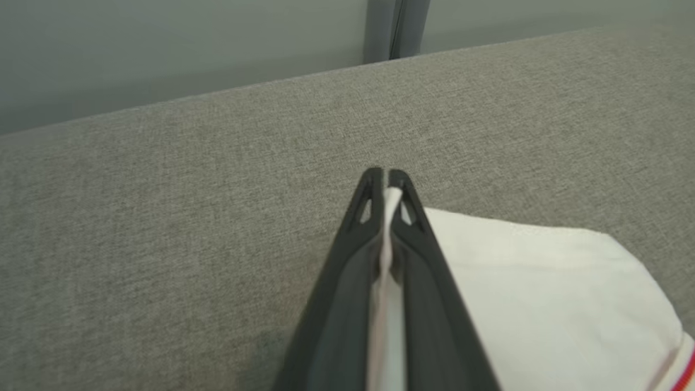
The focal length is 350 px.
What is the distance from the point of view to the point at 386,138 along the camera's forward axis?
0.17 metres

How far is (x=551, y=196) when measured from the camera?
161mm

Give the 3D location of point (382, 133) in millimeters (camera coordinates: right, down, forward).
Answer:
(18, -32, 174)

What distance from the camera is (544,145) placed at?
17.8 cm

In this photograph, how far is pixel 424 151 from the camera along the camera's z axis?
6.73 inches

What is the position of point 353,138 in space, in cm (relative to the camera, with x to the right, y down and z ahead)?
(0.3, -2.8, 17.1)

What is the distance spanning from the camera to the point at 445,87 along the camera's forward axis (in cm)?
20.0

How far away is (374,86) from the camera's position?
194mm

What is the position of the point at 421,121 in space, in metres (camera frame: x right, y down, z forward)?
(0.040, -0.040, 0.182)

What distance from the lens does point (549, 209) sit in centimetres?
15.7

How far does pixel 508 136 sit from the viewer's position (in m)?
0.18

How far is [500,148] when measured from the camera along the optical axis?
6.98 inches
